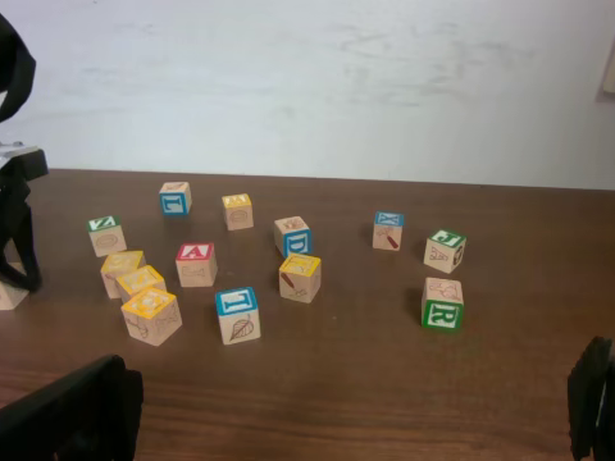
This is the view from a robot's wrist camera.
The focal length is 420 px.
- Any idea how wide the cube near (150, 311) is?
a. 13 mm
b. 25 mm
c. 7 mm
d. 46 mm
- d
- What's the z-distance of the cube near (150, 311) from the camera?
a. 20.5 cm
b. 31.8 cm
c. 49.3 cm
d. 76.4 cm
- b
